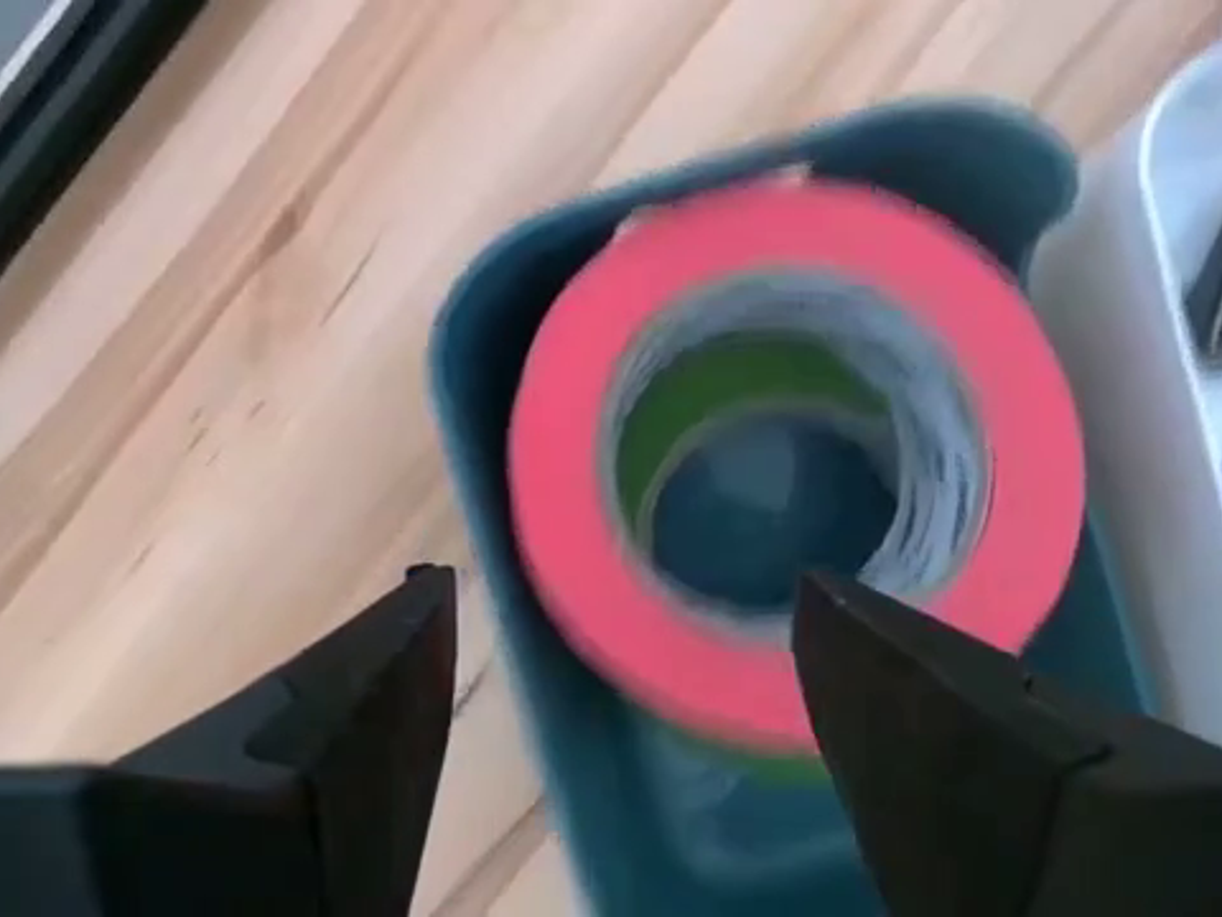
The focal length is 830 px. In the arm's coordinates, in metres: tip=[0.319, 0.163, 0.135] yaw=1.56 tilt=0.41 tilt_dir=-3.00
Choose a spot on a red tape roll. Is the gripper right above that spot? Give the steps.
Red tape roll: at (706, 676)
Spot straight below the gripper: (627, 576)
Error right in the picture ≈ 0.016 m
Error up in the picture ≈ -0.021 m
Picture right, in the arm's axes = (cos(yaw), sin(yaw)) = (cos(1.56), sin(1.56)) = (0.011, 1.000)
Picture up, in the arm's axes = (-sin(yaw), cos(yaw)) = (-1.000, 0.011)
Move = error right × picture right + error up × picture up = 0.016 × (0.011, 1.000) + (-0.021) × (-1.000, 0.011) = (0.021, 0.016) m
New position = tip + move = (0.319, 0.163) + (0.021, 0.016) = (0.340, 0.179) m
Distance to move = √(0.021² + 0.016²) = 0.026 m
Lined up (within 0.02 m)? 0.026 ≥ 0.02, so no
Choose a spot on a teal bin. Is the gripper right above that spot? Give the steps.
Teal bin: at (698, 839)
Spot straight below the gripper: (627, 576)
Error right in the picture ≈ 0.021 m
Error up in the picture ≈ -0.085 m
Picture right, in the arm's axes = (cos(yaw), sin(yaw)) = (cos(1.56), sin(1.56)) = (0.011, 1.000)
Picture up, in the arm's axes = (-sin(yaw), cos(yaw)) = (-1.000, 0.011)
Move = error right × picture right + error up × picture up = 0.021 × (0.011, 1.000) + (-0.085) × (-1.000, 0.011) = (0.085, 0.020) m
New position = tip + move = (0.319, 0.163) + (0.085, 0.020) = (0.404, 0.183) m
Distance to move = √(0.085² + 0.020²) = 0.087 m
Lined up (within 0.02 m)? 0.087 ≥ 0.02, so no
